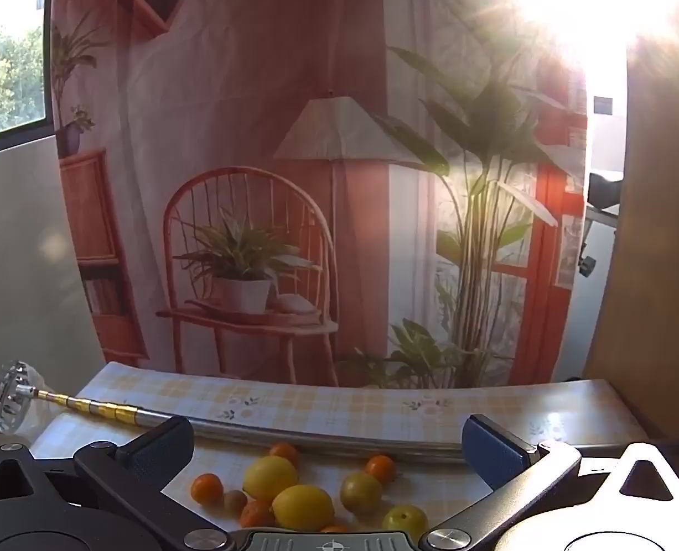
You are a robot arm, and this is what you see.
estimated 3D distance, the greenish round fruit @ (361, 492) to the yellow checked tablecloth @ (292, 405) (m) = 0.227
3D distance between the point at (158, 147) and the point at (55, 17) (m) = 0.555
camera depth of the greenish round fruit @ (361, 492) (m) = 0.389
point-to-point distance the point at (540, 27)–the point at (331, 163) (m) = 0.491
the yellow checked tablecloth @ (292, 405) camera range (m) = 0.593
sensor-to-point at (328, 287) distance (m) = 0.879
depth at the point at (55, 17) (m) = 0.747
